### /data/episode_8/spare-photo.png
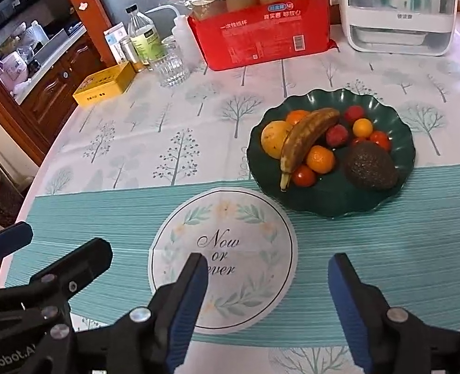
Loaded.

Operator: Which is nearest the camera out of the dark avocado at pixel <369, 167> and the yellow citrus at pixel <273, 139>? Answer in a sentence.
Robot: The nearer to the camera, of the dark avocado at pixel <369, 167> and the yellow citrus at pixel <273, 139>, is the dark avocado.
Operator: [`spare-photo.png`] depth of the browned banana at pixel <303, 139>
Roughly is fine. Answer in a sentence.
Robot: The browned banana at pixel <303, 139> is at a depth of 14 in.
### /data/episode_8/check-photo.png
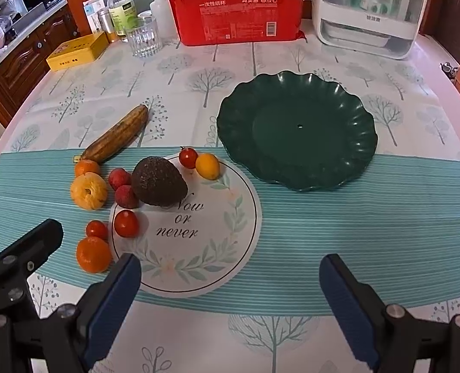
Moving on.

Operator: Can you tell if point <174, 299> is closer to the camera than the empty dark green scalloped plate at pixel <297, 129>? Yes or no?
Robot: yes
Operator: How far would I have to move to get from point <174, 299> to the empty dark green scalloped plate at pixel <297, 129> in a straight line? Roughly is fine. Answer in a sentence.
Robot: The real-world distance between point <174, 299> and the empty dark green scalloped plate at pixel <297, 129> is approximately 12 in.
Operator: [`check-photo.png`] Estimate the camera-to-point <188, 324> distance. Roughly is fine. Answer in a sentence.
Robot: Looking through the camera, point <188, 324> is about 10 in away.
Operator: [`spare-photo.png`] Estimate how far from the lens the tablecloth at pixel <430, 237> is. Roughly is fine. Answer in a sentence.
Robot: Relative to the camera, the tablecloth at pixel <430, 237> sits at a depth of 11 in.
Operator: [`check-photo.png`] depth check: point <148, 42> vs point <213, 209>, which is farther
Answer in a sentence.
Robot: In terms of distance to the camera, between point <148, 42> and point <213, 209> the larger belongs to point <148, 42>.
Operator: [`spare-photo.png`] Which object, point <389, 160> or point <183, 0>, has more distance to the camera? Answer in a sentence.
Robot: In terms of distance to the camera, between point <389, 160> and point <183, 0> the larger belongs to point <183, 0>.
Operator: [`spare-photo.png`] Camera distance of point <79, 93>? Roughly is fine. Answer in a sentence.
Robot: Point <79, 93> is at a depth of 29 in.
